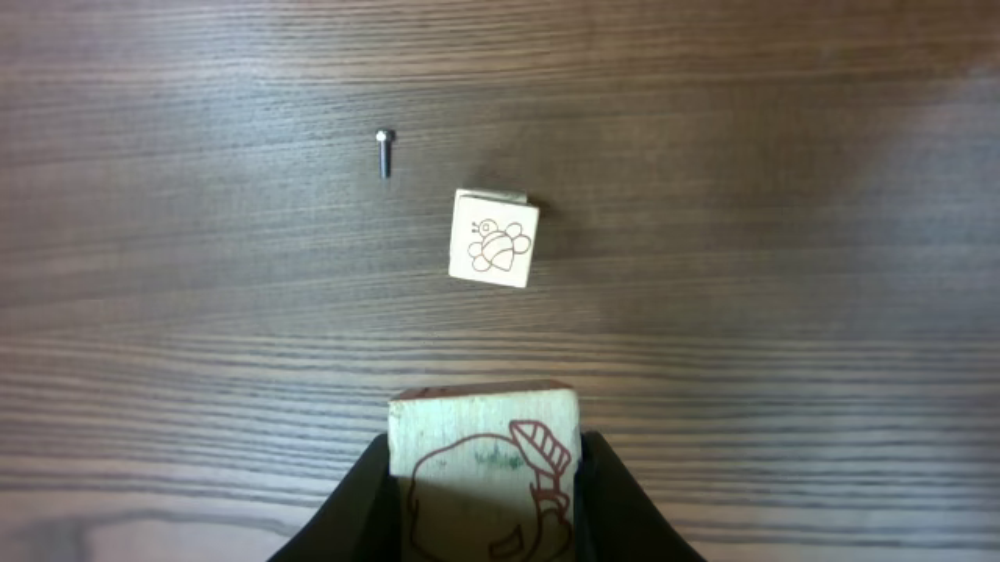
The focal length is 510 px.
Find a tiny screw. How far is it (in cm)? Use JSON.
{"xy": [386, 133], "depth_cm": 23.4}
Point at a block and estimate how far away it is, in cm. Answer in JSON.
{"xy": [485, 437], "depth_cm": 8.0}
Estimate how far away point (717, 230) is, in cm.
24.2
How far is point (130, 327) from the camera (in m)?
0.265
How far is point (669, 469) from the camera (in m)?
0.268
